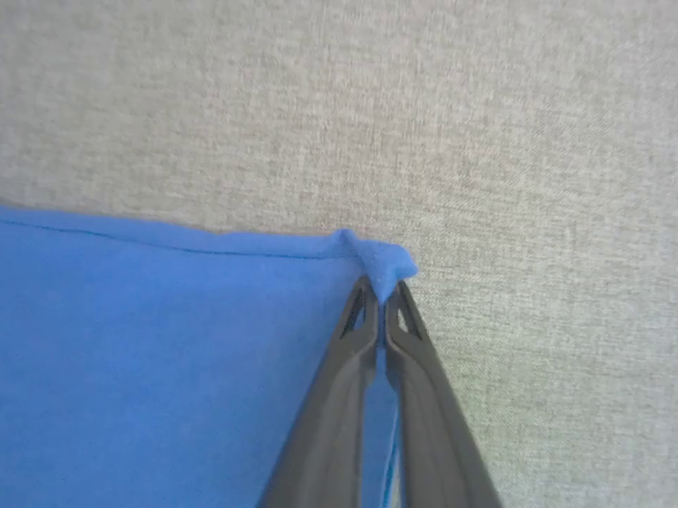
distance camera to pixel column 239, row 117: 11.3 cm.
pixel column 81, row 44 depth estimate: 11.7 cm.
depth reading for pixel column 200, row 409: 10.6 cm.
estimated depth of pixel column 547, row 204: 10.8 cm.
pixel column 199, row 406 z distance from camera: 10.6 cm.
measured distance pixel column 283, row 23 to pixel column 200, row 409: 12.5 cm.
